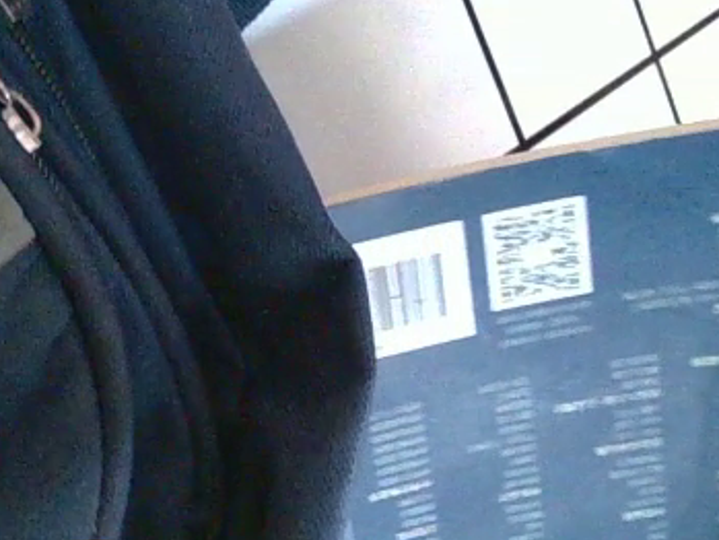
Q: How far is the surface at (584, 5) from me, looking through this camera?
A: 13.8 inches.
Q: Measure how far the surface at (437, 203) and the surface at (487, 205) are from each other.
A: 0.5 inches.
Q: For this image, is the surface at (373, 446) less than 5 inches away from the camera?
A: Nope.
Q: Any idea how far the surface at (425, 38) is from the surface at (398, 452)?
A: 6.0 inches.
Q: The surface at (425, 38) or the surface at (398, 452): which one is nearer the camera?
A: The surface at (398, 452).
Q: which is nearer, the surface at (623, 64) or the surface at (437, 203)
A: The surface at (437, 203).
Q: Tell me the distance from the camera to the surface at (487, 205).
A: 7.9 inches.
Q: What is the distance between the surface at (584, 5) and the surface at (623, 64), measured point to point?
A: 1.3 inches.
